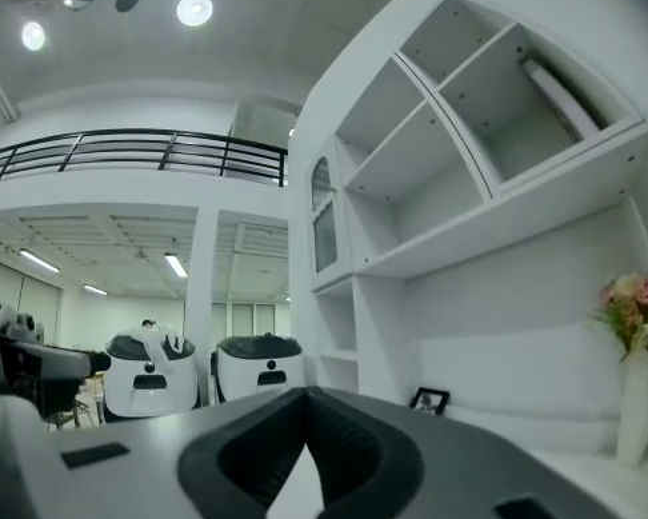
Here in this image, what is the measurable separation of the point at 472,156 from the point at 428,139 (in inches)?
10.06

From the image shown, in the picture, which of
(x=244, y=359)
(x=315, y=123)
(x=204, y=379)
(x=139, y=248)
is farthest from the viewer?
(x=139, y=248)

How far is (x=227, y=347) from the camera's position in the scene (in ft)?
3.35

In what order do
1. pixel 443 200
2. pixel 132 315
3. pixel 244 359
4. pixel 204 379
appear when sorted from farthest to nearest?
pixel 132 315, pixel 204 379, pixel 244 359, pixel 443 200

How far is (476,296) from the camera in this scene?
0.49 m

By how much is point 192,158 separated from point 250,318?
511.8 centimetres

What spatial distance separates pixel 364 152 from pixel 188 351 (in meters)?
1.36

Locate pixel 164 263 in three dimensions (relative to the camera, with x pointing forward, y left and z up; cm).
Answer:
(343.1, 326.9, 0.5)

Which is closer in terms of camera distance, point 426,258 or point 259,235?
point 426,258

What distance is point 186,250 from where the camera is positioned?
10.103 ft

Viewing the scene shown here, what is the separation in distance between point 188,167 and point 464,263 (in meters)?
2.96

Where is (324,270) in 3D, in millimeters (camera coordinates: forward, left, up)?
(758, -3, -40)

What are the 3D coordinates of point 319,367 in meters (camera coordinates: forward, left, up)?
(0.743, 0.013, -0.437)

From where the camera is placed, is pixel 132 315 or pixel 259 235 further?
pixel 132 315

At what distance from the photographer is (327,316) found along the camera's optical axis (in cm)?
81.6

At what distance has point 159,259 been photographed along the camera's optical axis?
3230mm

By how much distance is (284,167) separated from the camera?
9.322 feet

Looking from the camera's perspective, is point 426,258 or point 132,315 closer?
point 426,258

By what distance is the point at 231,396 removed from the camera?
866 mm

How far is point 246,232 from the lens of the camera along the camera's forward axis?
2737 millimetres

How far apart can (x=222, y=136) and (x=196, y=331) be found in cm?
263.9

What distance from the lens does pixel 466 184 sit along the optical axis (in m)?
0.55

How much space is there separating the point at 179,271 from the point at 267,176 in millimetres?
2402
